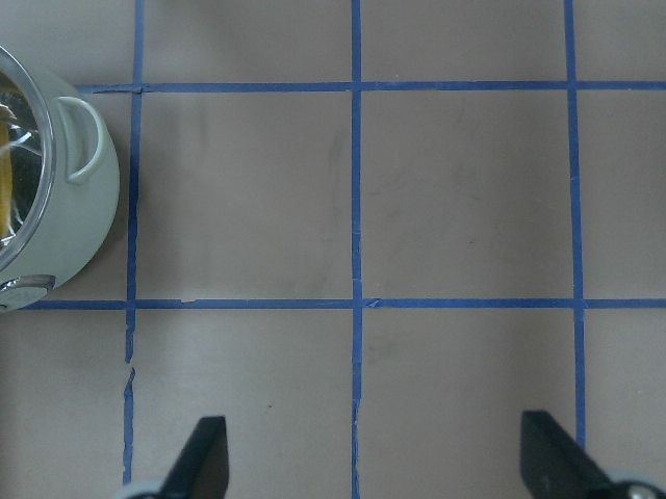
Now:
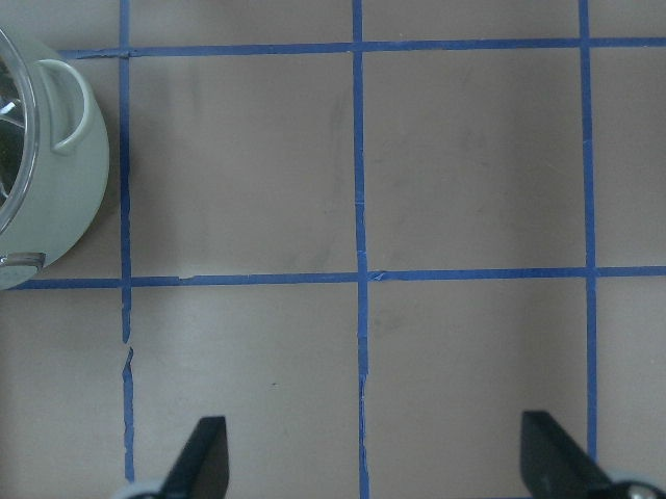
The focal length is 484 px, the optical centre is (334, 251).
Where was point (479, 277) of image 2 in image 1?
[470, 306]
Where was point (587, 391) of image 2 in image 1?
[575, 420]
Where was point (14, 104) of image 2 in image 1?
[31, 134]
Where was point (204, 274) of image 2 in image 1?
[205, 299]
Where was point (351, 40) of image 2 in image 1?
[350, 79]
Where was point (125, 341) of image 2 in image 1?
[127, 361]
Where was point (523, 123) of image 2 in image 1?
[513, 159]
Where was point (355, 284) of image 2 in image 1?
[350, 310]
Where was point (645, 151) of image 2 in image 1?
[630, 188]
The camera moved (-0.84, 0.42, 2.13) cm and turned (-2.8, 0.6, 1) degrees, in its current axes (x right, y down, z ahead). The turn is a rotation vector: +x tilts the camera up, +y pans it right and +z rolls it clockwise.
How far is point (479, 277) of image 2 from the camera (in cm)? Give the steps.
In image 1: (470, 306)
Lens distortion: small
With the camera's turn undone = (470, 306) rotated by (2.8, -0.6, -1) degrees = (465, 280)
Disparity in x = 465 − 479 = -14 px
Pixels from centre = 465 − 334 = 131 px
Depth = (focal length × move right − pixels from centre × move ahead) / disparity = (484 × (-0.84) − 131 × 2.13) / (-14) = (-406.56 − 279.03) / (-14) = -685.59 / (-14) = 49.0 cm
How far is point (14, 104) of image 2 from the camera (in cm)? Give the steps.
In image 1: (31, 134)
Lens distortion: small
With the camera's turn undone = (31, 134) rotated by (2.8, -0.6, -1) degrees = (18, 113)
Disparity in y = 113 − 104 = 9 px, too small to triangulate
Estimated depth ≈ 46.0 cm
